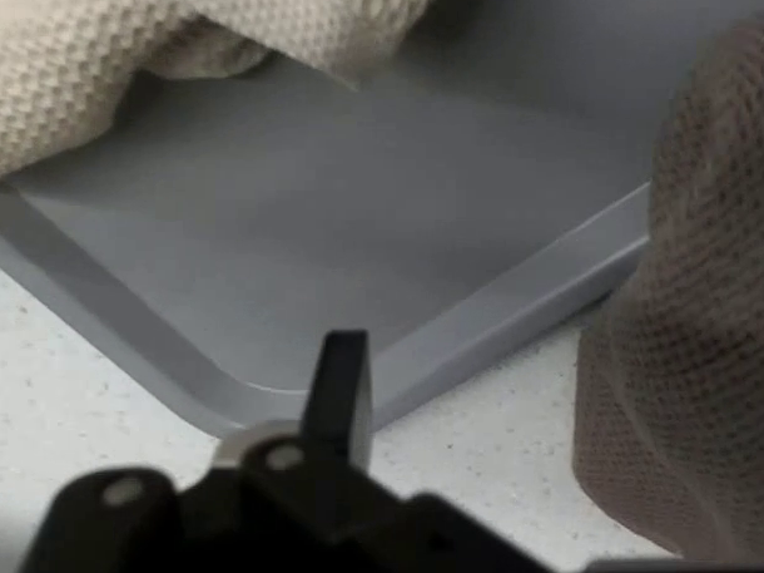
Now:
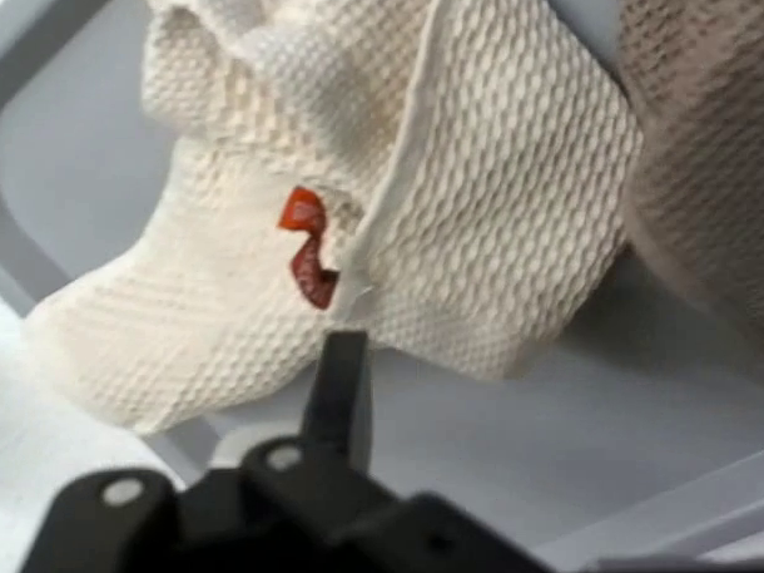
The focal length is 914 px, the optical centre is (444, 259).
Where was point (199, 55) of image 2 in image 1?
out of view
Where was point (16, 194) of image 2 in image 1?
out of view
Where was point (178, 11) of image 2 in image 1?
out of view
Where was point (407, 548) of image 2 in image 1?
on the gripper
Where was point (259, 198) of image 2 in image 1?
out of view
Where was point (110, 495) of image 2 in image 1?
on the gripper
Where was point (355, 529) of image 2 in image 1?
on the gripper
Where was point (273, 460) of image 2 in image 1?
on the gripper
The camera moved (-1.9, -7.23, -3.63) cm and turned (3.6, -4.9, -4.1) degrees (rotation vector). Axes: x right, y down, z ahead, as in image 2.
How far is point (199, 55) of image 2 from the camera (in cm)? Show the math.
In image 1: out of view, so can't triangulate
Depth ≈ 23.4 cm
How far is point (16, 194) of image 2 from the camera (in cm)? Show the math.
In image 1: out of view, so can't triangulate
Depth ≈ 35.1 cm
